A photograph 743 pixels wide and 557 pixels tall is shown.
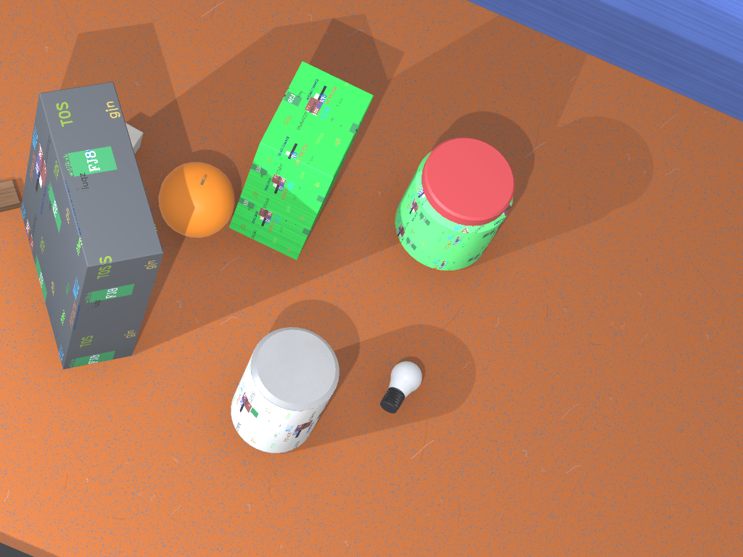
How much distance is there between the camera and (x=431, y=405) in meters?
1.824

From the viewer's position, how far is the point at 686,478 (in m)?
1.850

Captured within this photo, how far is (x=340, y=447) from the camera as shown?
1788 mm

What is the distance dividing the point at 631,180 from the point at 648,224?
0.047 meters

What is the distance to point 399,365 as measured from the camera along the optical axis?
180.9cm

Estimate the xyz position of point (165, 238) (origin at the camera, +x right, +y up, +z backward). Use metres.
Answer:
(-0.184, 0.036, -1.835)

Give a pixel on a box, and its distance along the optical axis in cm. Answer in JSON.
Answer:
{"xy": [300, 159], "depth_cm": 171.2}

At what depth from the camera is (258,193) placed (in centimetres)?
178.1

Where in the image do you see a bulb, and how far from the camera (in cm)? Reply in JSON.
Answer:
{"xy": [401, 385], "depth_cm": 180.0}

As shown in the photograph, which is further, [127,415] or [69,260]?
[127,415]

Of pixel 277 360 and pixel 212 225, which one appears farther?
pixel 212 225

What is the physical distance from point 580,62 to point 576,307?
265 millimetres

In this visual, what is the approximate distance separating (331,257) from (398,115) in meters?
0.168

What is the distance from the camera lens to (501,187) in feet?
5.948

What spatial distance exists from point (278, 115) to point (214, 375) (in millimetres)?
237

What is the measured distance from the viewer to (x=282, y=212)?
1.792 meters

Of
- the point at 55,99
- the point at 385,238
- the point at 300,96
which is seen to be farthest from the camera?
the point at 385,238

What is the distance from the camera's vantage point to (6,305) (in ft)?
5.821

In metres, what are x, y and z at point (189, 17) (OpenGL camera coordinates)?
(-0.171, 0.246, -1.938)
